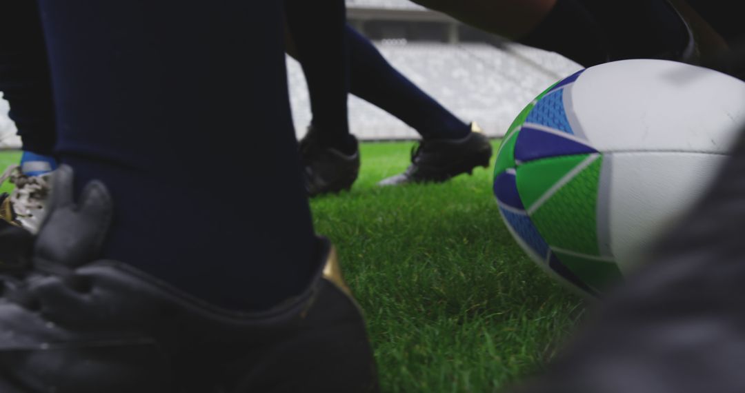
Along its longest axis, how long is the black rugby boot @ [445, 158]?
roughly 0.3 metres
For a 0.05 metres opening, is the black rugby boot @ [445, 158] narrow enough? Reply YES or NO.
NO
